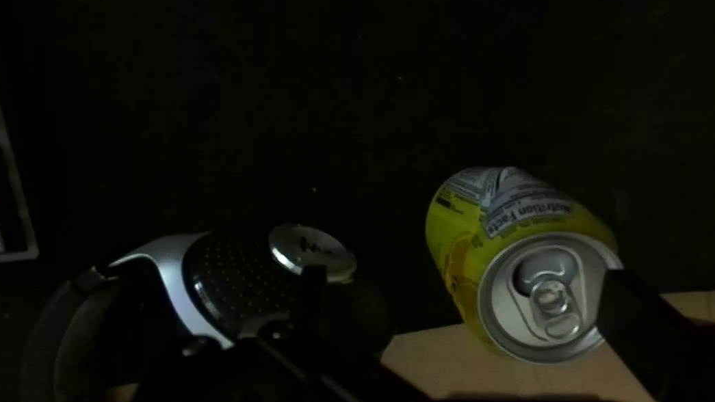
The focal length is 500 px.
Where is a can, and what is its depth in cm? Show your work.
Pixel: (521, 245)
Opposite edges: (481, 339), (558, 190)
Apparent size = √((558 - 481)² + (339 - 190)²) = 168 px
True size ≈ 6.5 cm
Distance = focal length · true size / apparent size = 500 · 6.5 / 168 = 19.3 cm
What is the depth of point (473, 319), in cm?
19.3
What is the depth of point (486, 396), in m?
0.336
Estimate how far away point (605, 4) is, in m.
0.271
